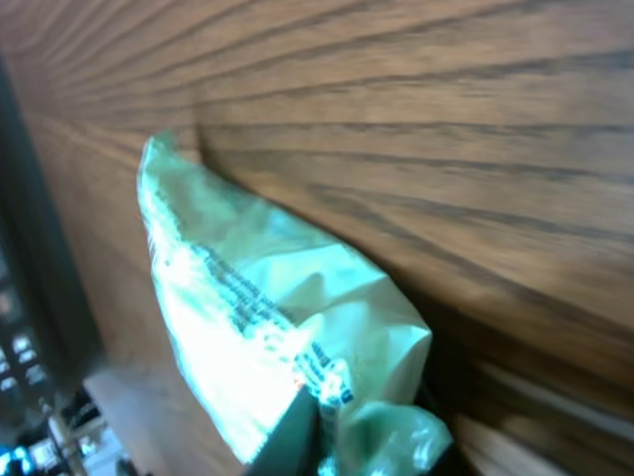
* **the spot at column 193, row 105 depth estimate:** 146 mm
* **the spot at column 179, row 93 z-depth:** 151 mm
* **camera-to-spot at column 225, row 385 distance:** 122 mm
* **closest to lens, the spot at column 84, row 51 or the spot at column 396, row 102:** the spot at column 396, row 102
